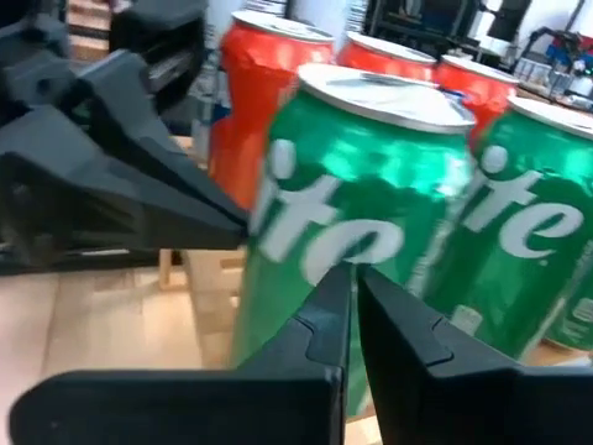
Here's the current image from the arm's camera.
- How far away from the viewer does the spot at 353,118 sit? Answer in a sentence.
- Seen from the camera, the spot at 353,118 lies at a depth of 10.6 centimetres.
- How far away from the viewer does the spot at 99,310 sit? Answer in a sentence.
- Seen from the camera, the spot at 99,310 lies at a depth of 39.7 centimetres.
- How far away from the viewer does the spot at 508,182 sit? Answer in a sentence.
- Seen from the camera, the spot at 508,182 lies at a depth of 14.6 centimetres.
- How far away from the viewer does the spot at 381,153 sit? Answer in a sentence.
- Seen from the camera, the spot at 381,153 lies at a depth of 10.4 centimetres.
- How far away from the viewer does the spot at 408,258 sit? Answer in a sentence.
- Seen from the camera, the spot at 408,258 lies at a depth of 11.6 centimetres.
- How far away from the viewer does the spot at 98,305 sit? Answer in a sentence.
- Seen from the camera, the spot at 98,305 lies at a depth of 40.1 centimetres.
